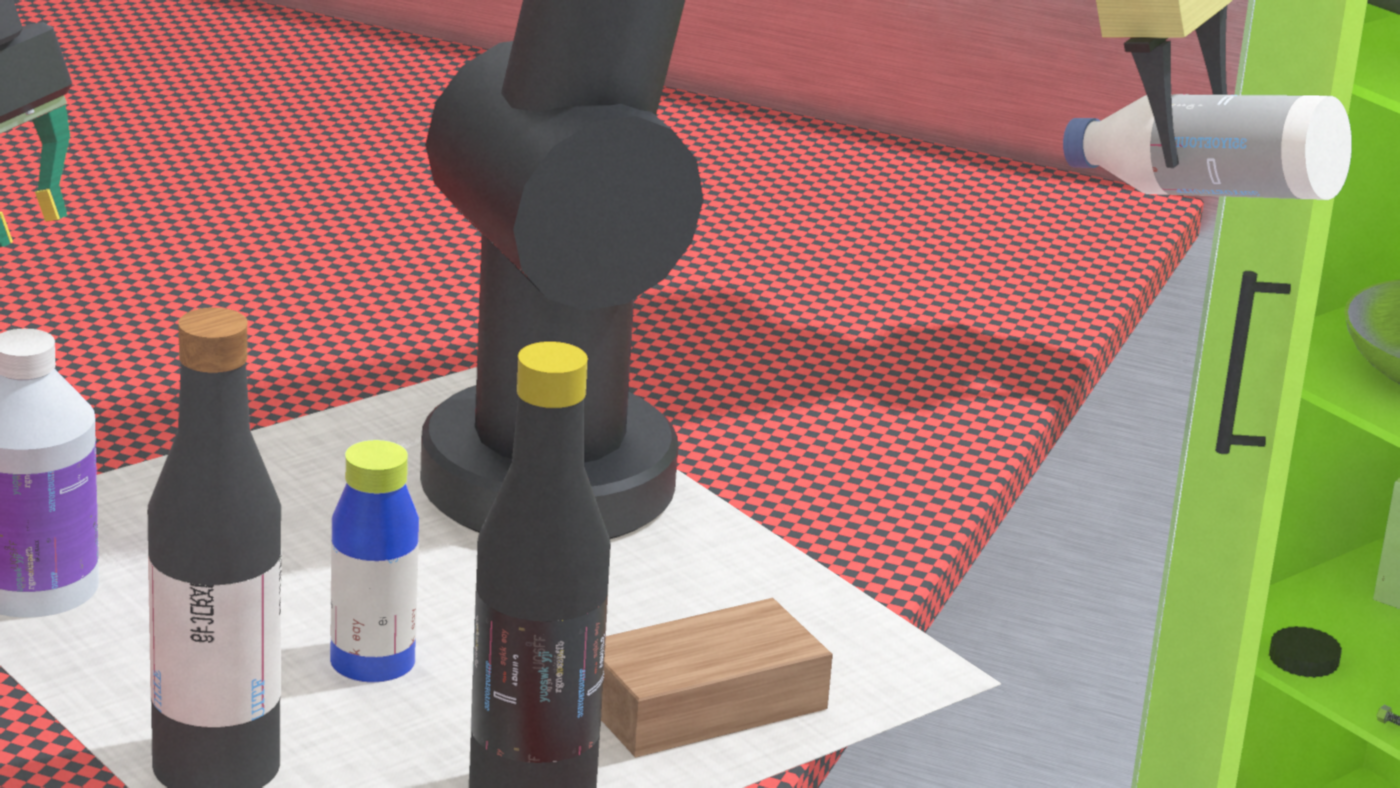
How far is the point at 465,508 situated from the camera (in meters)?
1.696

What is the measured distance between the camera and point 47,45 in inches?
69.02

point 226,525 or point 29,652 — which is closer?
point 226,525

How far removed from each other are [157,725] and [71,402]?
0.196 meters

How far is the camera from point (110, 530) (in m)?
1.680

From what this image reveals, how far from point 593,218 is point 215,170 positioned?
56.8cm

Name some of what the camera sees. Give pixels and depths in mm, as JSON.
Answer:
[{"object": "block", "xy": [711, 676], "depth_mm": 1524}]

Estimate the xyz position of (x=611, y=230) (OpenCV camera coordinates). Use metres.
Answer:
(-0.045, -0.084, 1.627)

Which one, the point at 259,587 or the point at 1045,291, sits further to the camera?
the point at 1045,291

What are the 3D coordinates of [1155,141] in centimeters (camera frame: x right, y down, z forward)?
(26.6, -14.7, 184.7)

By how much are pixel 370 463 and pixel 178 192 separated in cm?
61.1

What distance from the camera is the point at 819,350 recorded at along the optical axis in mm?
1929

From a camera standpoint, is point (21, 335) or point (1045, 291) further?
point (1045, 291)

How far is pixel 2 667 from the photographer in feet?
5.101

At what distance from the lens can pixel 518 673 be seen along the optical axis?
4.650 ft

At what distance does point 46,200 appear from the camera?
69.55 inches

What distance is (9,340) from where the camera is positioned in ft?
5.131

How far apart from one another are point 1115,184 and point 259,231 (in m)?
0.594
